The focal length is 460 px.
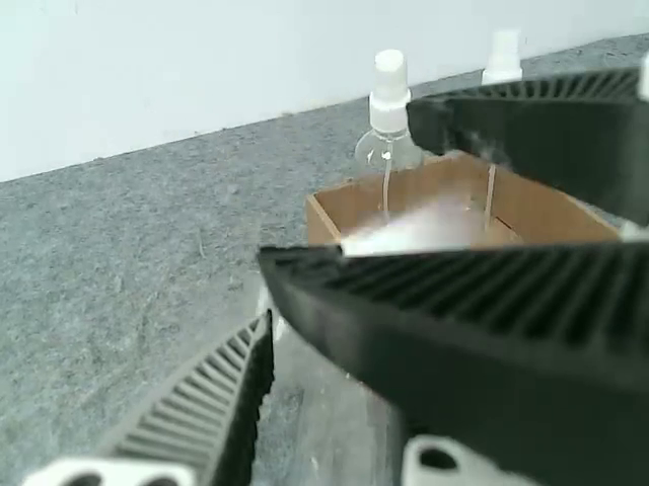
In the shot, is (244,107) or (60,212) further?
(244,107)

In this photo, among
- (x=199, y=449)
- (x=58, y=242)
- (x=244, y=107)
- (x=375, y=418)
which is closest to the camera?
(x=199, y=449)

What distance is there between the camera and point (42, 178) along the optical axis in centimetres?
38.2

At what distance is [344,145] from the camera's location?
1.268 ft

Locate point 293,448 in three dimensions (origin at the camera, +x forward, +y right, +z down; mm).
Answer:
(215, -14, 94)

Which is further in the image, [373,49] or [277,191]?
[373,49]

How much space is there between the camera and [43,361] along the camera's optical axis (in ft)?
0.830

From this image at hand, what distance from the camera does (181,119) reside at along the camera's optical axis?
1.416 feet

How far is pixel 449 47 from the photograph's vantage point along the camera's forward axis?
19.02 inches

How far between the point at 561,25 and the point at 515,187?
294mm

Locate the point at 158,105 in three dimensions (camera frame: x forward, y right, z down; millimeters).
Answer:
(419, -150, -129)

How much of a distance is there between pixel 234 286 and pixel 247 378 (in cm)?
19.1

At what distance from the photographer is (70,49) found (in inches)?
14.47

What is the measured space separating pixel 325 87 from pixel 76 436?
0.370m

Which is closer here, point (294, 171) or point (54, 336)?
point (54, 336)

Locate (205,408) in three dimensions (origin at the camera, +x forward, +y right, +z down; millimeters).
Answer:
(87, -22, 31)

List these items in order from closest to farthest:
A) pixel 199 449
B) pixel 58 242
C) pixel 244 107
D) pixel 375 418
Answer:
1. pixel 199 449
2. pixel 375 418
3. pixel 58 242
4. pixel 244 107

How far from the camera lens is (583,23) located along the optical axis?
0.512m

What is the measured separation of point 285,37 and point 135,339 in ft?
0.999

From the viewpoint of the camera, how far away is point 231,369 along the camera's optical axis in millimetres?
98

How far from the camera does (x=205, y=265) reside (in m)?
0.296

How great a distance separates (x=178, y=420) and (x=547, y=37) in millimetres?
573

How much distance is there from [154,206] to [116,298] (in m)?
0.087
